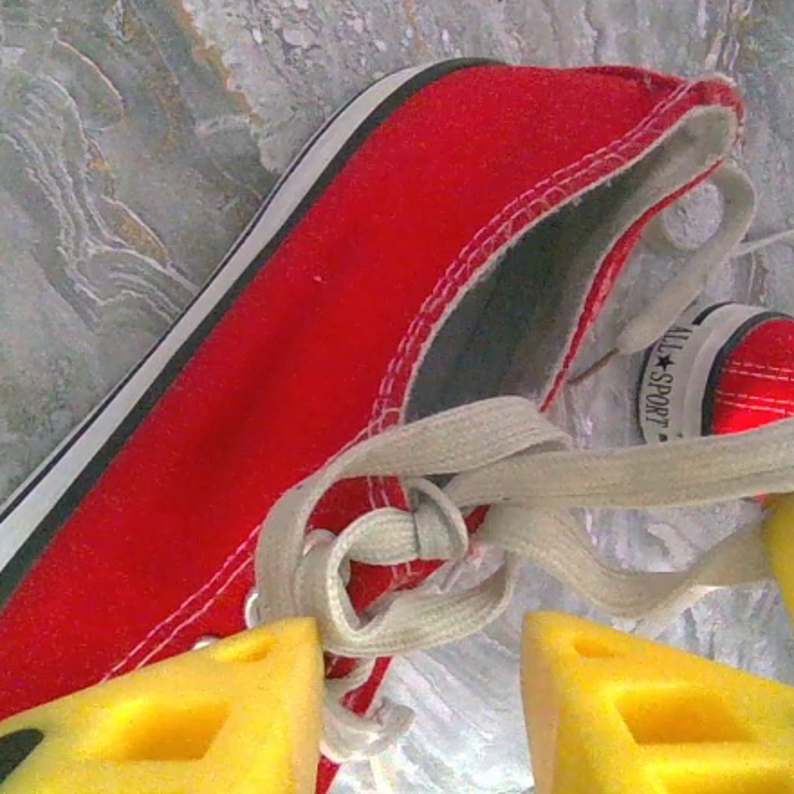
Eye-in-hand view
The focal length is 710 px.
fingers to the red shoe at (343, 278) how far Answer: 6.4 centimetres
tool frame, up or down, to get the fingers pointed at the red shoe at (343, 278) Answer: up
